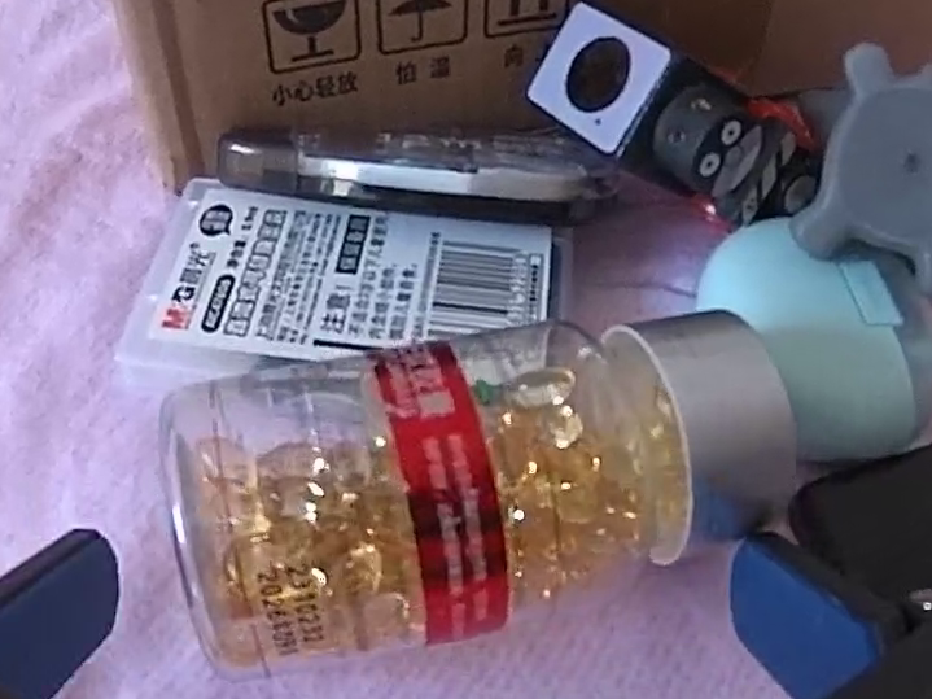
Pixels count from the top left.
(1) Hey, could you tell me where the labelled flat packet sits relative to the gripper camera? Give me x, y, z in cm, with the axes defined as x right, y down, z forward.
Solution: -1.6, -0.5, 19.4
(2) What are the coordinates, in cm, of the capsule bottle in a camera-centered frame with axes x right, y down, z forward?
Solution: 0.0, 2.4, 12.7
